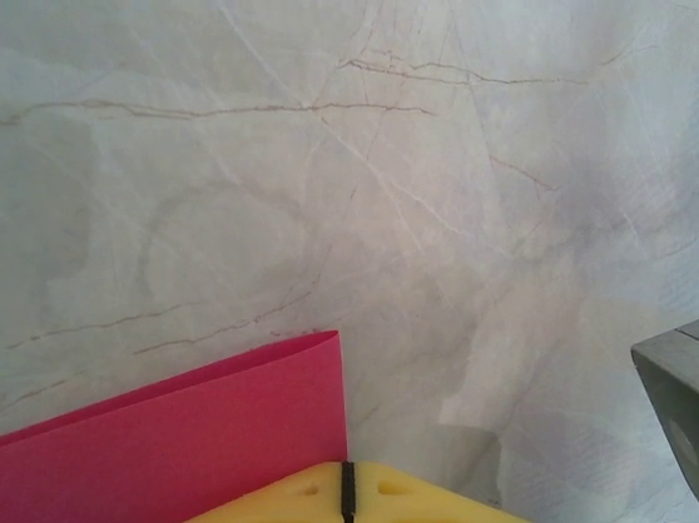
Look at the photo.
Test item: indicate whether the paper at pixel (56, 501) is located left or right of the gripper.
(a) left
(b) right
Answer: (a) left
